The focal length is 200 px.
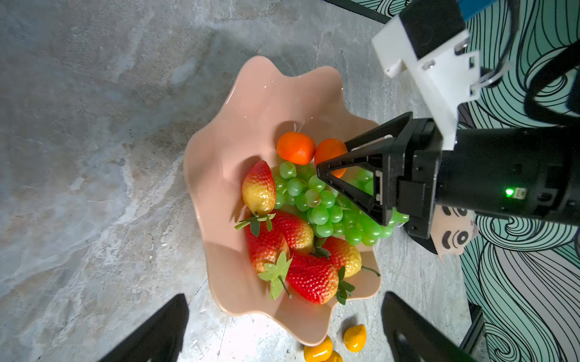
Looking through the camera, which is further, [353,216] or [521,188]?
[353,216]

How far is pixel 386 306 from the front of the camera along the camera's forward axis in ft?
0.298

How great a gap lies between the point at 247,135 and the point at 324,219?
0.373 ft

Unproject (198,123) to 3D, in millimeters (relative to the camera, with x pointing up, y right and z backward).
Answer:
(59, -89, -207)

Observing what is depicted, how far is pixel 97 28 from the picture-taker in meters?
0.170

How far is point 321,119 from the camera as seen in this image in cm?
25.0

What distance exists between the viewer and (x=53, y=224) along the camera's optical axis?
5.80 inches

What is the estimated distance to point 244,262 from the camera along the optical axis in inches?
7.44

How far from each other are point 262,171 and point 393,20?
145mm

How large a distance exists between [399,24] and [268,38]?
18.1cm

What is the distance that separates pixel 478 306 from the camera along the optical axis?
56.6 cm

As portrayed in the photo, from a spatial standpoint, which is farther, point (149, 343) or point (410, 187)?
point (410, 187)

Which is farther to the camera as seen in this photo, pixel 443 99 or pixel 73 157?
pixel 73 157

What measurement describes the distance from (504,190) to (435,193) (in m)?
0.036

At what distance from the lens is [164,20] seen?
0.651 ft

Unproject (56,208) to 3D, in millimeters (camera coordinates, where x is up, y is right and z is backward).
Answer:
(-16, -168, -149)

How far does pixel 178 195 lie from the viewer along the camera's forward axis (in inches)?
7.54

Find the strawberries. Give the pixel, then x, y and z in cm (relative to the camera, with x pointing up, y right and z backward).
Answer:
[307,278], at (-8.6, 2.2, -20.0)
